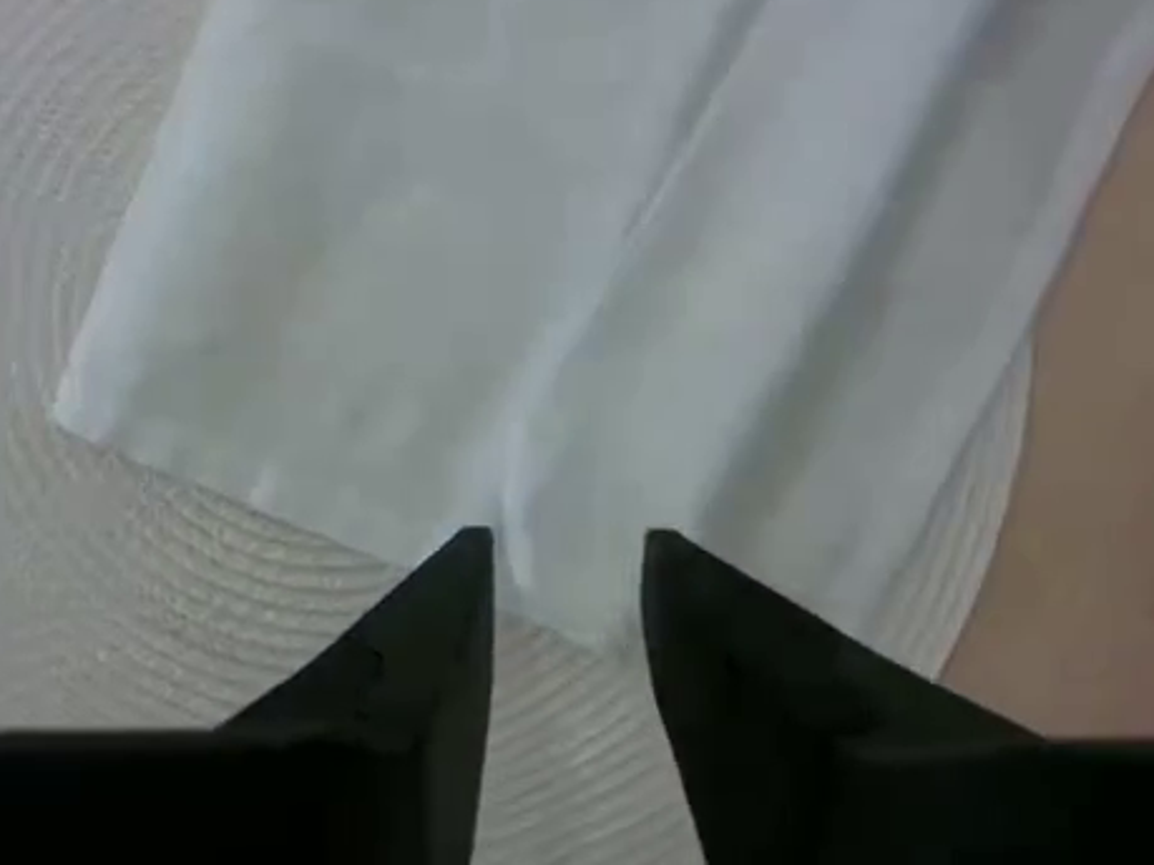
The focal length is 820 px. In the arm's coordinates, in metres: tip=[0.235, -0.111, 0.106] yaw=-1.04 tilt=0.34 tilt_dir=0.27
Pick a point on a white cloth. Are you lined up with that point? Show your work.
White cloth: pixel (597, 232)
Spot straight below the gripper: (497, 484)
Gap right in the picture ≈ 0.026 m
Gap up in the picture ≈ 0.067 m
Picture right, in the arm's axes = (cos(yaw), sin(yaw)) = (cos(-1.04), sin(-1.04)) = (0.506, -0.862)
Picture up, in the arm's axes = (-sin(yaw), cos(yaw)) = (0.862, 0.506)
Move = gap right × picture right + gap up × picture up = 0.026 × (0.506, -0.862) + 0.067 × (0.862, 0.506) = (0.071, 0.011) m
Target = tip + move = (0.235, -0.111) + (0.071, 0.011) = (0.306, -0.100) m
Distance to move = √(0.071² + 0.011²) = 0.072 m
Lined up (within 0.02 m)? 0.072 ≥ 0.02, so no
